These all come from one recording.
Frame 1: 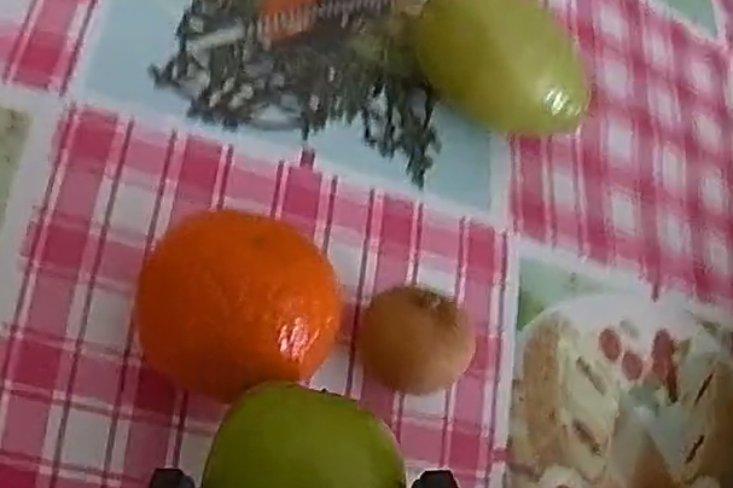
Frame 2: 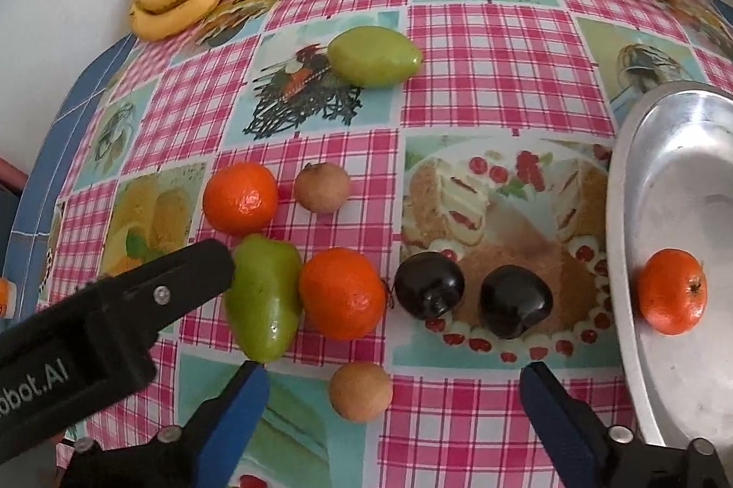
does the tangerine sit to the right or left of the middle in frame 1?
left

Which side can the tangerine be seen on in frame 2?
right

